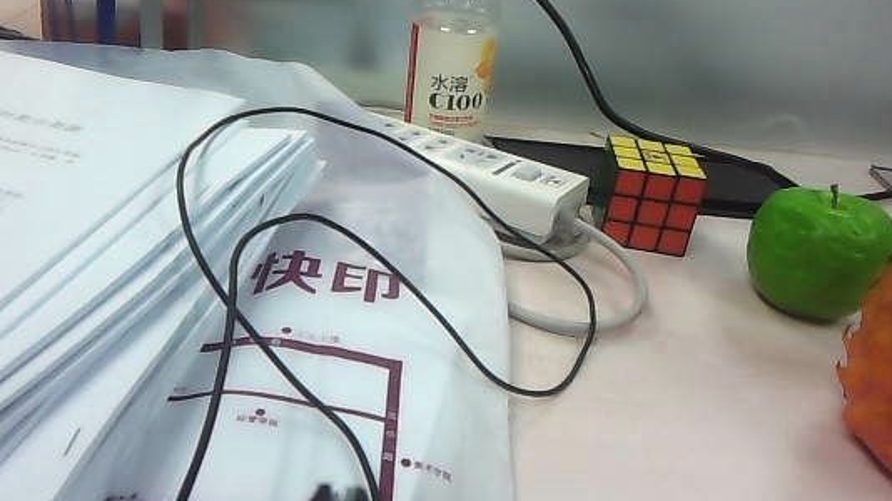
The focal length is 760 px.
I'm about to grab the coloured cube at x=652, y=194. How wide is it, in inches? I'd estimate 2.2 in.
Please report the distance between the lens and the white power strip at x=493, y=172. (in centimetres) Estimated at 48.7 cm.
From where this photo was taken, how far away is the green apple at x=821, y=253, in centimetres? Roughly 42.6 cm from the viewpoint.
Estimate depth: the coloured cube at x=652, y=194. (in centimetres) 48.9 cm.
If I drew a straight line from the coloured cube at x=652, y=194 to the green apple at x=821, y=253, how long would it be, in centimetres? roughly 10.3 cm
